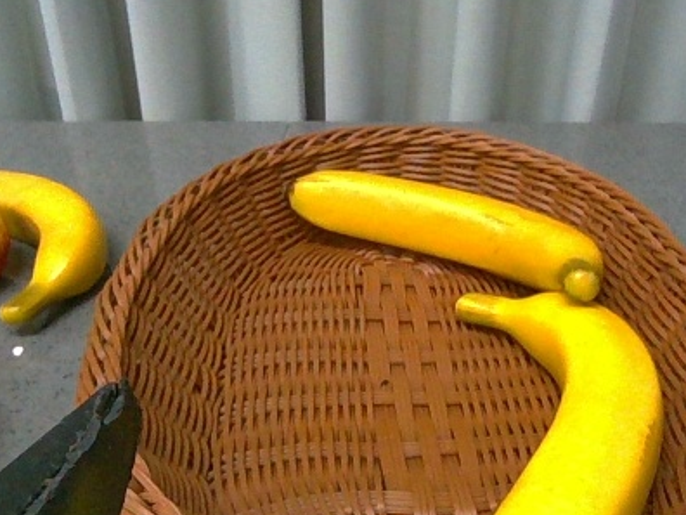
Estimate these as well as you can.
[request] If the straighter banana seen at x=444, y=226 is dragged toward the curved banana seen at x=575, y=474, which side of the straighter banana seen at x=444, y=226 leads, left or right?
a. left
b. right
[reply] b
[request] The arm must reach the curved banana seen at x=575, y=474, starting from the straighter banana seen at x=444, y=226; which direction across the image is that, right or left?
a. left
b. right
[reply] b
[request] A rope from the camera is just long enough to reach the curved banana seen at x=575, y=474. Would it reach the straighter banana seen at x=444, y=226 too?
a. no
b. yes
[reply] a
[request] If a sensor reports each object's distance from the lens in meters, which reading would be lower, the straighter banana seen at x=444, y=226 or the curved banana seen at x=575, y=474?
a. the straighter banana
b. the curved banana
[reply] b
